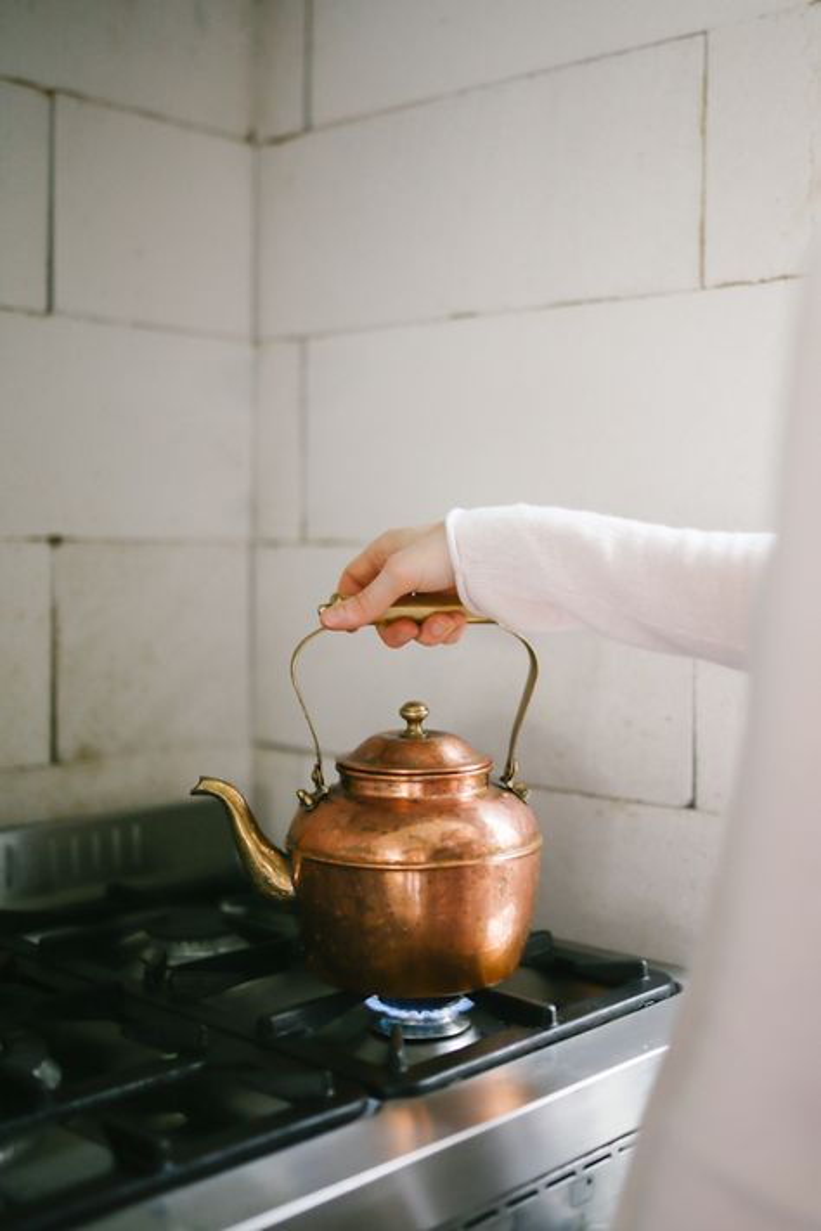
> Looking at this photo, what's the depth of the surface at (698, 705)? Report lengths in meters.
~1.633 meters
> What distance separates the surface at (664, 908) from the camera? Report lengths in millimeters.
~1655 millimeters
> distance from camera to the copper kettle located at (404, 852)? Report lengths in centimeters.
~139.6 centimeters
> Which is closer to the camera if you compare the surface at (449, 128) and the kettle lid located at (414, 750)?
The kettle lid located at (414, 750)
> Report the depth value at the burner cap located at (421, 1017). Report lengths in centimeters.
~144.7 centimeters
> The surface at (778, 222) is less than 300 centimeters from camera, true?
Yep
